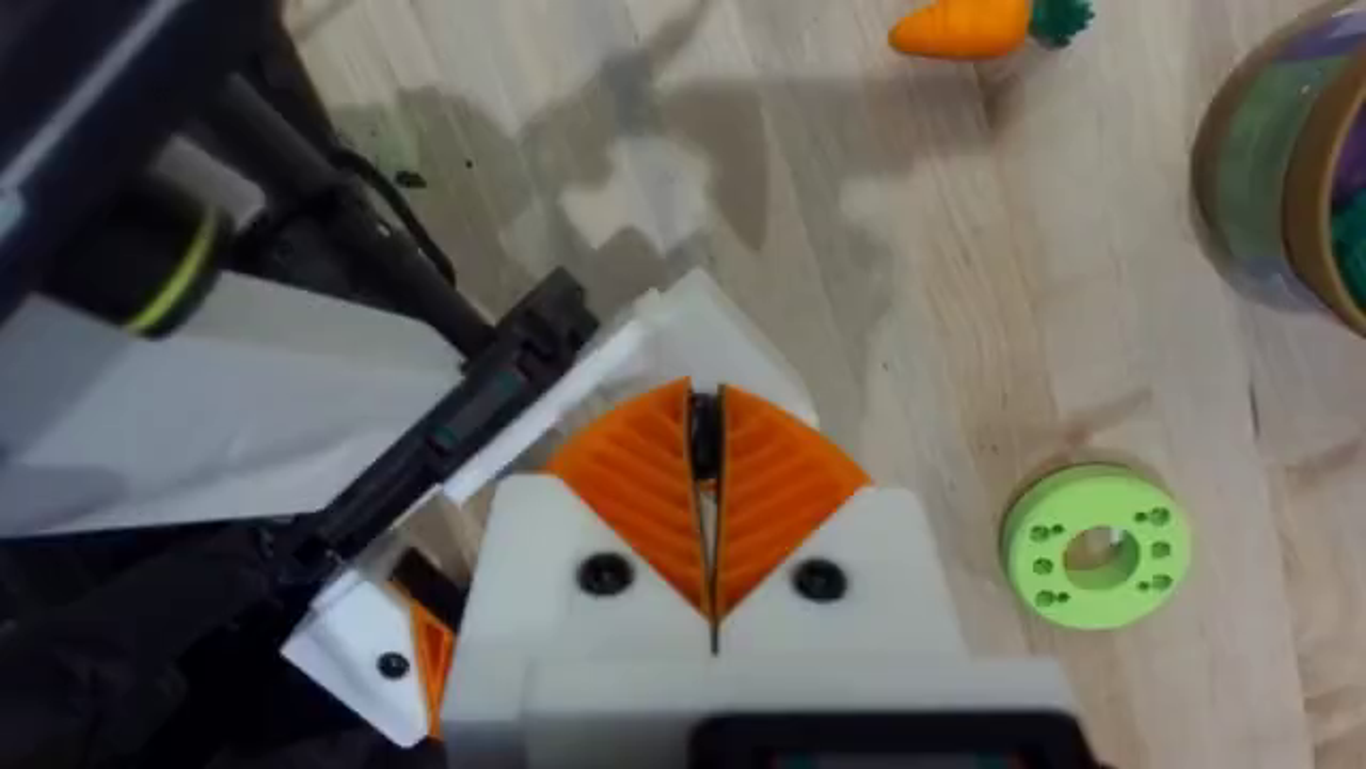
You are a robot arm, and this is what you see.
How far would I have to move to get from the carrot near 950,33 to the bucket near 1283,129 in a straight line, in cm? Round it.
13 cm
What's the grasp width for the green disc near 1098,597, in cm? Round it.
9 cm
